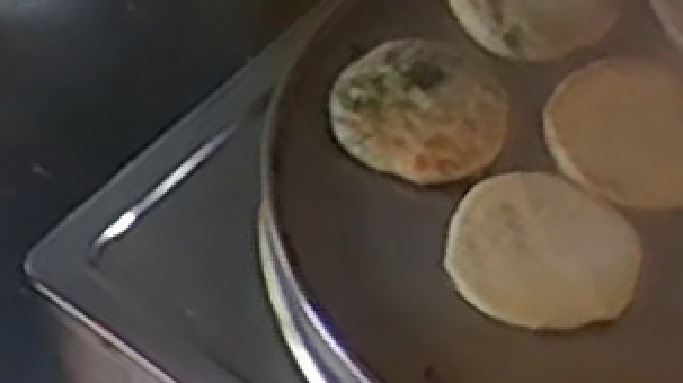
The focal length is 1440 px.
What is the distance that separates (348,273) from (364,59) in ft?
0.608

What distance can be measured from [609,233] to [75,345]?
0.377 m

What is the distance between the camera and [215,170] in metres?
1.008

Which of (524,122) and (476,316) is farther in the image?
(524,122)

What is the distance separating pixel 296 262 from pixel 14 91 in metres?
0.268

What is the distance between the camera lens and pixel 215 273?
0.979m

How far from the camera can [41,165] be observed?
1.045 metres

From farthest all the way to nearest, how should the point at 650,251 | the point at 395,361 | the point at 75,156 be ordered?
the point at 75,156, the point at 650,251, the point at 395,361

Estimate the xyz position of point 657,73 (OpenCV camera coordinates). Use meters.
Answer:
(0.229, -0.086, 1.052)

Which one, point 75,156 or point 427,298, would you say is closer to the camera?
point 427,298

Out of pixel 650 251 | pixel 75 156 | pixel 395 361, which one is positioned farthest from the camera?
pixel 75 156

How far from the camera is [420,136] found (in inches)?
39.32

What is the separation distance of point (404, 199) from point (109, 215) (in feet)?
0.668

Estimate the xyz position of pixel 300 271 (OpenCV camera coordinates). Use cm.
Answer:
(-2.6, 5.1, 92.6)

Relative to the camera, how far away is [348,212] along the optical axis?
37.98 inches

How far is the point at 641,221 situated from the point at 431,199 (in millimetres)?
144

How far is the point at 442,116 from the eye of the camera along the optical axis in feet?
3.322

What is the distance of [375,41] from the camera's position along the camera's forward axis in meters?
1.056

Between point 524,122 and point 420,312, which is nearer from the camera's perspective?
point 420,312

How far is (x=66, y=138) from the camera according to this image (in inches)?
42.76

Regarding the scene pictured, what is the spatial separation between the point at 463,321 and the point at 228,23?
1.096ft

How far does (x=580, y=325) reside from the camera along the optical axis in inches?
36.36

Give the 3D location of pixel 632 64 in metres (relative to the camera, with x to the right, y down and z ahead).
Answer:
(0.211, -0.092, 1.051)
